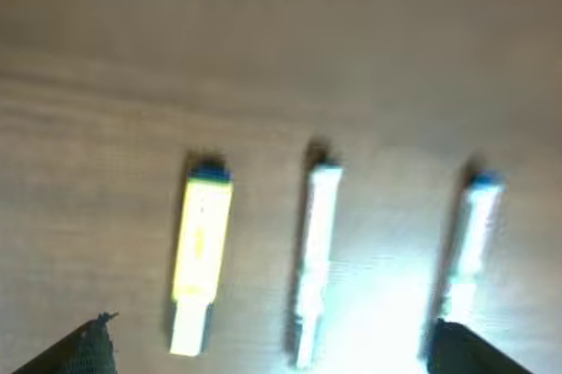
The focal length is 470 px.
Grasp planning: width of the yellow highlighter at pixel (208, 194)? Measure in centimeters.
2.6 centimeters
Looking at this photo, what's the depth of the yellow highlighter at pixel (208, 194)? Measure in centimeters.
27.1 centimeters
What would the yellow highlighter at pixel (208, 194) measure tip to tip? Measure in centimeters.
12.1 centimeters
